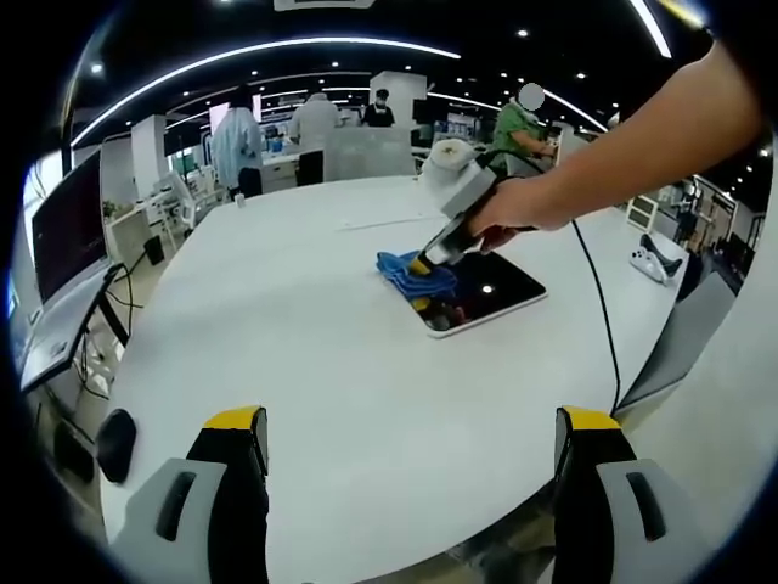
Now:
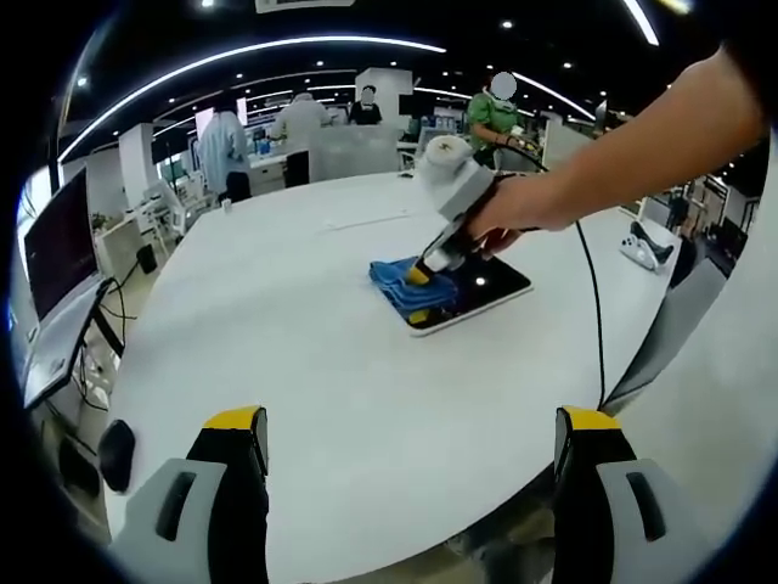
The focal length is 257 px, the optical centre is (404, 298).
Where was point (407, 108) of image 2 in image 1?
[421, 113]
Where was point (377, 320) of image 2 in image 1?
[388, 321]
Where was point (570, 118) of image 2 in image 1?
[582, 129]
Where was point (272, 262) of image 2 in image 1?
[283, 258]
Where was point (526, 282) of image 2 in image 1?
[541, 289]
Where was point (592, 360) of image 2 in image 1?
[601, 369]
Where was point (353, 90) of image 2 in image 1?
[367, 93]
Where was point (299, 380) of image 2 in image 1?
[306, 377]
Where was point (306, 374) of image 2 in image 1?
[314, 371]
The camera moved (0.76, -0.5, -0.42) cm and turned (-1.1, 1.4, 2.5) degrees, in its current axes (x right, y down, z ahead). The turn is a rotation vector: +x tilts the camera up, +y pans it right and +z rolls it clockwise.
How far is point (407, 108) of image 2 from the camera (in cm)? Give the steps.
Match in image 1: (421, 113)
Lens distortion: too large to triangulate
Depth ≈ 361.3 cm
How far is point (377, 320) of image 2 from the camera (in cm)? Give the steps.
Match in image 1: (388, 321)
Lens distortion: small
With the camera's turn undone = (388, 321) rotated by (1.1, -1.4, -2.5) degrees = (383, 317)
Disparity in x = 383 - 377 = 6 px, too small to triangulate
Depth ≈ 33.3 cm
